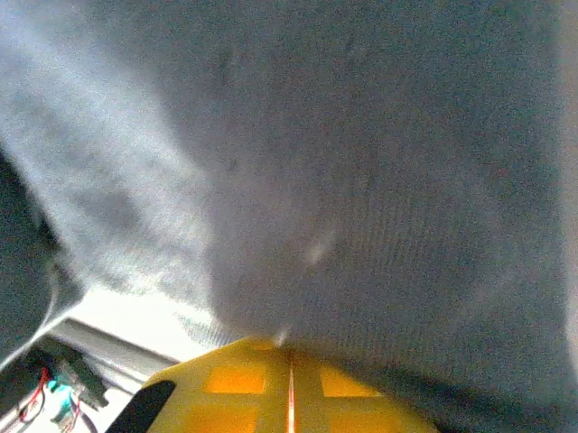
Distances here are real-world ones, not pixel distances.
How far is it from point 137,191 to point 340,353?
0.07 m

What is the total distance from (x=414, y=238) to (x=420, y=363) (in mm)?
28

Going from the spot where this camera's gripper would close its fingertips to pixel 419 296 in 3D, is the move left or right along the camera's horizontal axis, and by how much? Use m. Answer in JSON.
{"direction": "right", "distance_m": 0.025}

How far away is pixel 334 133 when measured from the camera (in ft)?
0.21

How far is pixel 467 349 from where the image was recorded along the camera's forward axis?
0.227 ft

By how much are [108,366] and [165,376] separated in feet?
0.70

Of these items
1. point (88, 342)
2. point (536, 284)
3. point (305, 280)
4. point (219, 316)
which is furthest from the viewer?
point (88, 342)

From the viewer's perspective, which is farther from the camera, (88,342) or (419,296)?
(88,342)

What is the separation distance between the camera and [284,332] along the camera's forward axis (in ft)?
0.28

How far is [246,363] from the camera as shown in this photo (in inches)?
2.87

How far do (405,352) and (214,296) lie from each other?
0.177 ft

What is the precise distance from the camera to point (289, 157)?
0.07m

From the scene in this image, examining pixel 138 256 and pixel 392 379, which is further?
pixel 138 256

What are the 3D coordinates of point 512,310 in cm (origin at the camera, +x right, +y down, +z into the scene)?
(4.1, 1.7, 6.3)

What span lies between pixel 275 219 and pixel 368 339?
0.03 m

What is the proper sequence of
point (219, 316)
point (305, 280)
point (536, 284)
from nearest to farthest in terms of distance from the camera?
1. point (536, 284)
2. point (305, 280)
3. point (219, 316)

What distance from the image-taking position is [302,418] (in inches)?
2.25

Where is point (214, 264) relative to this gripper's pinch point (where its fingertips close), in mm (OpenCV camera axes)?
(-21, -20, 3)

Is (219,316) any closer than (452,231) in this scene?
No

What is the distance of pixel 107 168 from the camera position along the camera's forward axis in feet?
0.33

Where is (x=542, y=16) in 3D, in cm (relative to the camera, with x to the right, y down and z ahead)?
(3.2, -2.5, 4.4)

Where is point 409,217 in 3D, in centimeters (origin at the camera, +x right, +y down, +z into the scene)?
(2.3, 0.0, 6.5)

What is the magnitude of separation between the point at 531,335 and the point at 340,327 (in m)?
0.04

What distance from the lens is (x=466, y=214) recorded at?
61mm

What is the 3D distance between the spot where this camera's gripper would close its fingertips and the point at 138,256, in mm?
56

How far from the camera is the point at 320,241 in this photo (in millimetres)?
76

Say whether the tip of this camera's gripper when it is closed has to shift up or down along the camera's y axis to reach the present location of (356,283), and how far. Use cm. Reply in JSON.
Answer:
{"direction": "up", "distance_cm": 1.9}
